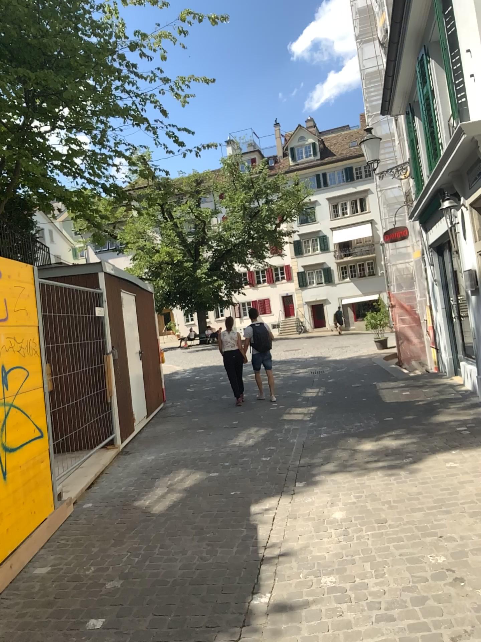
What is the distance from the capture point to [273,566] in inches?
126

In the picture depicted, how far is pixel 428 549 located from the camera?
3.06 m

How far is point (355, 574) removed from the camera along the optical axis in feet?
9.62

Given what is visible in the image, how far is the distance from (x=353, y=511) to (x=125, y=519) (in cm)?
183

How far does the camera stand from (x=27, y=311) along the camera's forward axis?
4051mm

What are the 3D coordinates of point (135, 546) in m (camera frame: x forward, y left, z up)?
(3.78, 0.75, -1.60)

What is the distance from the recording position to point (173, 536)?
3879 mm

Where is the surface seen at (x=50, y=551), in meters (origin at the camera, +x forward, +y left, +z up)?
(3.86, 1.37, -1.66)

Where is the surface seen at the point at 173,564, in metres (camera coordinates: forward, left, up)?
(3.44, 0.44, -1.56)

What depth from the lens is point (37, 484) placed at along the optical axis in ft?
13.3

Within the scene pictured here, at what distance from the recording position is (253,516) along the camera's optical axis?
4.05 m

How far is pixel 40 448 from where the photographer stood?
4117 mm

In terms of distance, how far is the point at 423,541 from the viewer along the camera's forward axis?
10.4 feet

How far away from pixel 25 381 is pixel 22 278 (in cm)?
77
